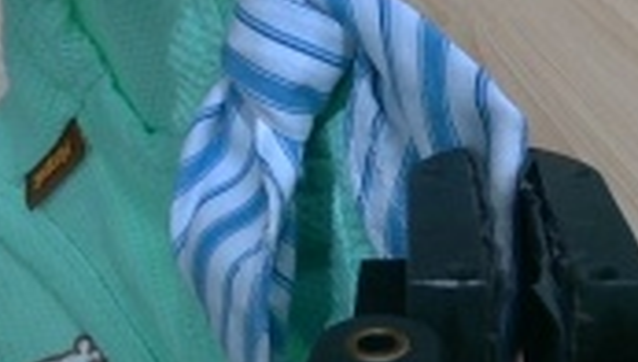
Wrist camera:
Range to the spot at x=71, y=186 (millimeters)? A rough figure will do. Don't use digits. Two hundred forty-five millimetres
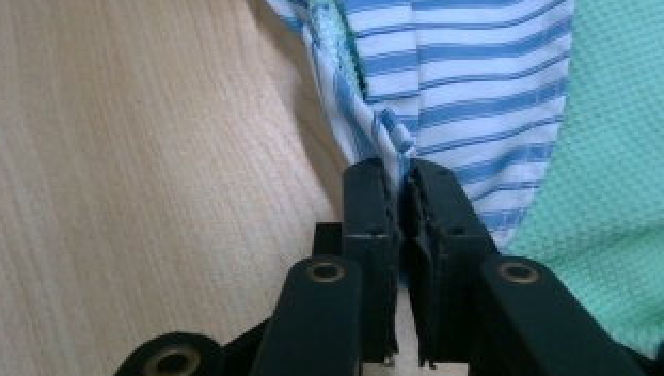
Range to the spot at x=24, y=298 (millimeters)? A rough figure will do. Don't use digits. One hundred four millimetres
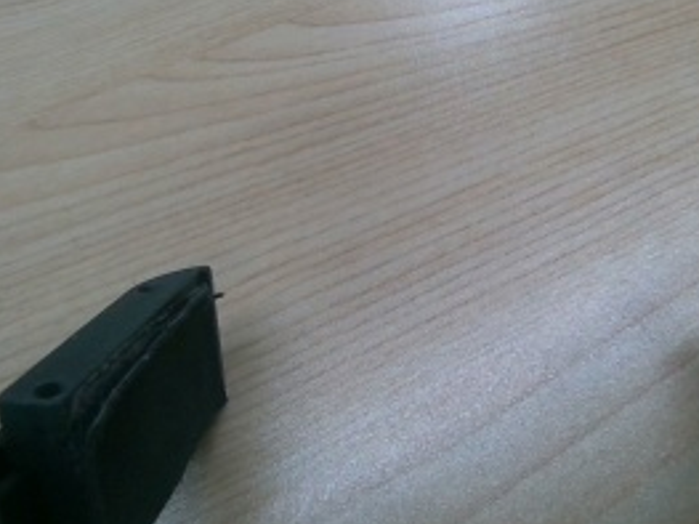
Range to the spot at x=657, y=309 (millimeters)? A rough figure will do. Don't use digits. One hundred millimetres
